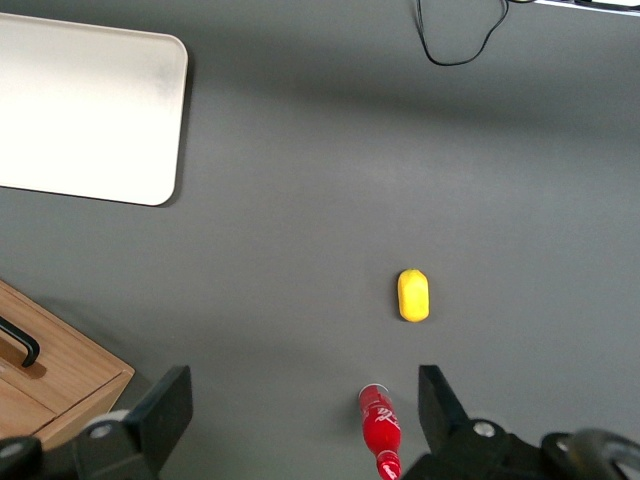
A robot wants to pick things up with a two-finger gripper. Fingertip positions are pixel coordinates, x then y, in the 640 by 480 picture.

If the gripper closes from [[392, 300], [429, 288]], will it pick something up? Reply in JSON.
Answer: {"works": true}

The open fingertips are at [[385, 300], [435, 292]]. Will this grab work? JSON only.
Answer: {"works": true}

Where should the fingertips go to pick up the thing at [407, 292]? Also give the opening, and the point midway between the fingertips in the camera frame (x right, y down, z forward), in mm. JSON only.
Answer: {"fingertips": [[390, 295], [430, 292]], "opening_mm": 64, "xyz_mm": [137, 86, 617]}

